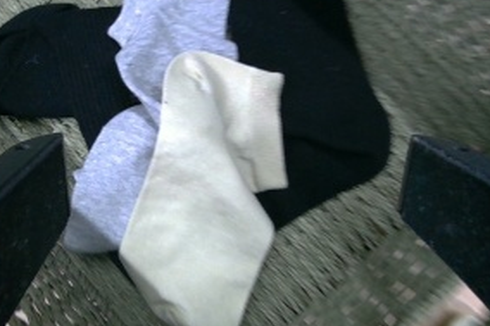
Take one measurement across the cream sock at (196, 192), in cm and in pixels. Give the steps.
Actual size: about 6.6 cm
Endpoints: (146, 179), (264, 210)
Size in pixels = sqrt((264 - 146)^2 + (210 - 179)^2) = 122 px
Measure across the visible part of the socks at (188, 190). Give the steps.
Actual size: about 6.6 cm
Endpoints: (146, 179), (264, 210)
Size in pixels = sqrt((264 - 146)^2 + (210 - 179)^2) = 122 px
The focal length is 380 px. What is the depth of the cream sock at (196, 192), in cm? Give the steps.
Distance from the camera = focal length * actual size / size in pixels = 380 * 6.6 / 122 = 20.6 cm
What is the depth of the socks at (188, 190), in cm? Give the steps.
Distance from the camera = focal length * actual size / size in pixels = 380 * 6.6 / 122 = 20.6 cm
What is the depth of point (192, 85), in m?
0.20
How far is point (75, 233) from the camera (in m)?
0.21
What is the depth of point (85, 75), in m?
0.23
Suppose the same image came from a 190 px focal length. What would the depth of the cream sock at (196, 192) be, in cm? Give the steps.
Distance from the camera = focal length * actual size / size in pixels = 190 * 6.6 / 122 = 10.3 cm
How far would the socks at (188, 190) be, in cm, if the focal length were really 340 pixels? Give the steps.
Distance from the camera = focal length * actual size / size in pixels = 340 * 6.6 / 122 = 18.4 cm
